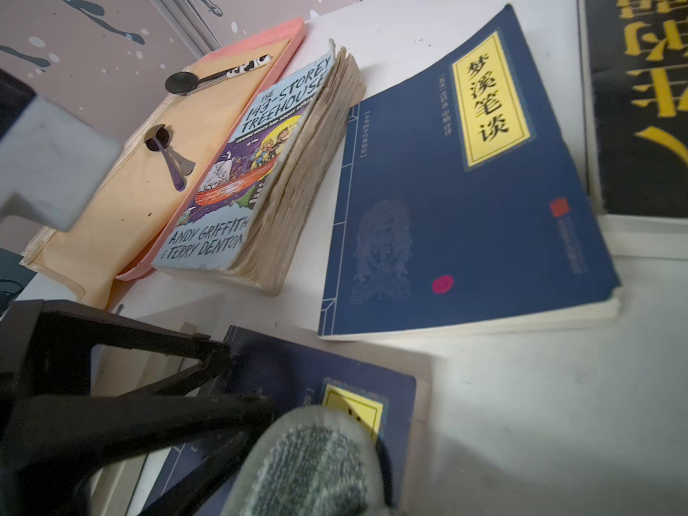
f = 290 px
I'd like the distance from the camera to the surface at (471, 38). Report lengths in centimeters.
17.4cm
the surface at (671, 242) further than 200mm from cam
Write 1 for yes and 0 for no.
0
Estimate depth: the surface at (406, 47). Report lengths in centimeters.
23.7cm
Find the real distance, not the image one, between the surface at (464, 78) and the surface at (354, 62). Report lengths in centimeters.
9.8cm
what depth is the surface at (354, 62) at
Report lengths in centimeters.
22.1cm
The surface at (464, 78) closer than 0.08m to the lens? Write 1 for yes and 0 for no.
0
